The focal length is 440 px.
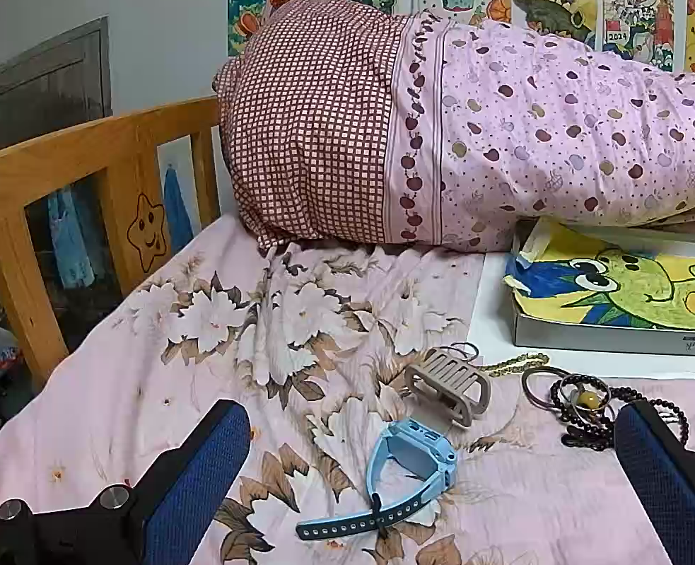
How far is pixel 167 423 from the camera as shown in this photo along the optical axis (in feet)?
1.021

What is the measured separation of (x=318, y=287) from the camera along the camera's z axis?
512 mm

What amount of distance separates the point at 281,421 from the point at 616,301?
380mm

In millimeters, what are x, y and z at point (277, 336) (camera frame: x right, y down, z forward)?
(-68, 51, 410)

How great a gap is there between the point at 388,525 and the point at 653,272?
0.469 metres

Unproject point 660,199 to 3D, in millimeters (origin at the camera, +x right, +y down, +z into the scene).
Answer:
(376, -105, 423)

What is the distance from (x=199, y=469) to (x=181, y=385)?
0.956 ft

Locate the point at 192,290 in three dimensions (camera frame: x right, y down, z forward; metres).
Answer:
(-0.181, 0.010, 0.483)

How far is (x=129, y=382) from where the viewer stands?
33.2 centimetres

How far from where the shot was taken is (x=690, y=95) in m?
0.428

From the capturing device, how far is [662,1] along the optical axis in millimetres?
839

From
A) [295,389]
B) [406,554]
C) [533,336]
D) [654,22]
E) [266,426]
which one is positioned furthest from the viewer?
[654,22]

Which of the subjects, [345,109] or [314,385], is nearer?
[314,385]

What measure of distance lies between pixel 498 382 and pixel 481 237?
25.9 cm

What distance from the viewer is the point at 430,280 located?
0.514 m

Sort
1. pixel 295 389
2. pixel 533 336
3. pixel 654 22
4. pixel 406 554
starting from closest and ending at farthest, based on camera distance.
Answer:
pixel 406 554 < pixel 295 389 < pixel 533 336 < pixel 654 22

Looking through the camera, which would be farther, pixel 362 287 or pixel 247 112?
pixel 247 112

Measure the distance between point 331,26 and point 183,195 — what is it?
0.900 metres

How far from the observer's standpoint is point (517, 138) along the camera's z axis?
47.1 centimetres

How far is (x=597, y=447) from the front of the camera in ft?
0.858

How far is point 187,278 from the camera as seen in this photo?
0.488 m

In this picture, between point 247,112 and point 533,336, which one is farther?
point 247,112

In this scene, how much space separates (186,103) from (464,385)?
1.881 ft
